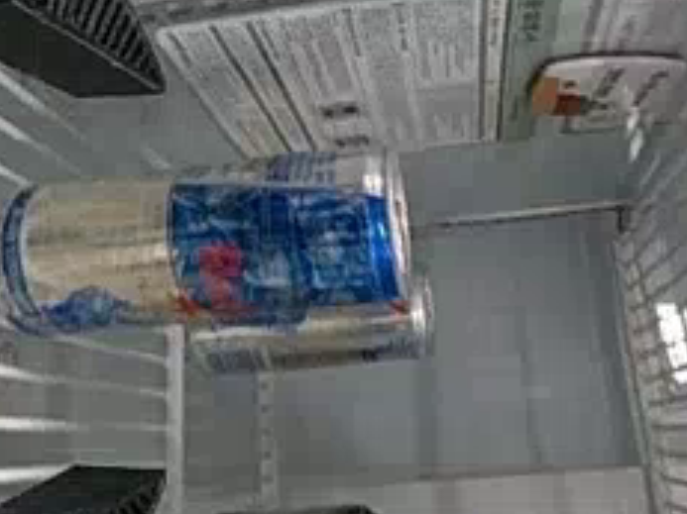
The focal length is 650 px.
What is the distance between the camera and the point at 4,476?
216 millimetres

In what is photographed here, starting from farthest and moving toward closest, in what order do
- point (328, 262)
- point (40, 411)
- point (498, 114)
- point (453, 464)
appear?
point (453, 464) → point (498, 114) → point (40, 411) → point (328, 262)

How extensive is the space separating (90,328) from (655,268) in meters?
0.336

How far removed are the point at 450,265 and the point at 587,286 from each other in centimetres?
10.7

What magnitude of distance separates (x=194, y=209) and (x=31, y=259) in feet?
0.179

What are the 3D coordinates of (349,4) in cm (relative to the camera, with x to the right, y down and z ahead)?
(0.3, -9.5, 24.6)

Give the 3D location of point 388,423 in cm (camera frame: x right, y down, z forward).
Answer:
(3.5, 12.8, 49.1)

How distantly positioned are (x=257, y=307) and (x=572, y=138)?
9.19 inches

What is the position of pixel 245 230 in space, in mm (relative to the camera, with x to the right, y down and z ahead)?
(-28, -8, 194)

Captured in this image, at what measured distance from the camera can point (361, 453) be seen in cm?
49.0

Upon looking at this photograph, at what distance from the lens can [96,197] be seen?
0.690ft

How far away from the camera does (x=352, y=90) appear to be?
30.7 centimetres

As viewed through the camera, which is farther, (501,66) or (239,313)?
(501,66)

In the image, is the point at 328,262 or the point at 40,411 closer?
the point at 328,262

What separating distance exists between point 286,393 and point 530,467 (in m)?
0.194

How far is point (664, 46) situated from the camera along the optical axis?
0.276 m

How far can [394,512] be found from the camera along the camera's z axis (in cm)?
46.2

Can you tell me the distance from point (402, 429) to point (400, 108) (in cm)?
26.4

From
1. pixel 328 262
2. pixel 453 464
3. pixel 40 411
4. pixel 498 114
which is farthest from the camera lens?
pixel 453 464

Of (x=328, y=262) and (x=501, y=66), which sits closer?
(x=328, y=262)

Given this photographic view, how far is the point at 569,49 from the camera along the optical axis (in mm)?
278

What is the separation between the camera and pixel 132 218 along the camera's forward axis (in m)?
0.203

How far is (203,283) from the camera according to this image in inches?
7.87
